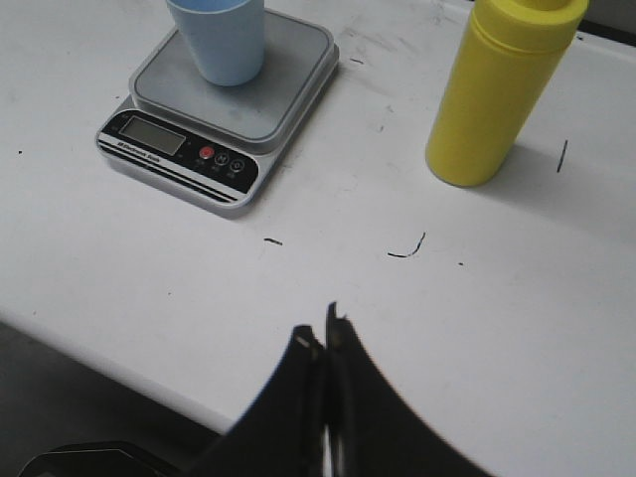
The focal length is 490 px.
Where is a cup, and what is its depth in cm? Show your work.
Pixel: (222, 32)
Edge pixels: (186, 43), (263, 43)
Size in the image = 263 - 186 = 77 px
Physical size ≈ 6.0 cm
Distance from the camera = focal length · physical size / size in the image = 490 · 6.0 / 77 = 38.2 cm
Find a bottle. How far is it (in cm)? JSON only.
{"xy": [515, 40], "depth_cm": 27.5}
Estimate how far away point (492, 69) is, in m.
0.294
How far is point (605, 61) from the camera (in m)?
0.487
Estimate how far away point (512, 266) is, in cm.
38.2
